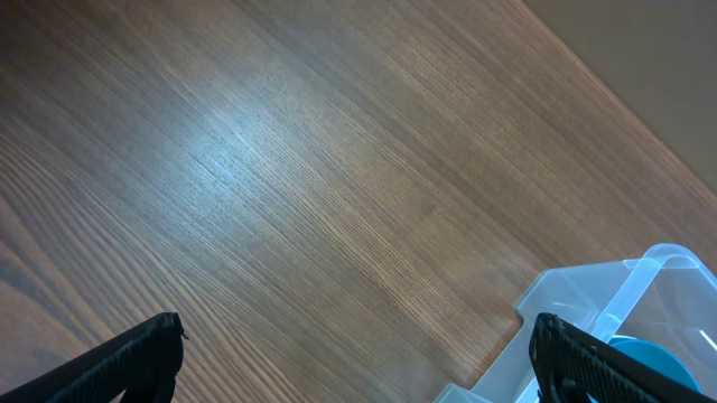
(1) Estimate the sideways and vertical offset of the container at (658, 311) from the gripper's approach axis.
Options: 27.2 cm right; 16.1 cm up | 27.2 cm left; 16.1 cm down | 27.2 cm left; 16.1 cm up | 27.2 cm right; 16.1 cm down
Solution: 27.2 cm right; 16.1 cm down
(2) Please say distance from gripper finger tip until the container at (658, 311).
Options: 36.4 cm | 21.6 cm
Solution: 36.4 cm
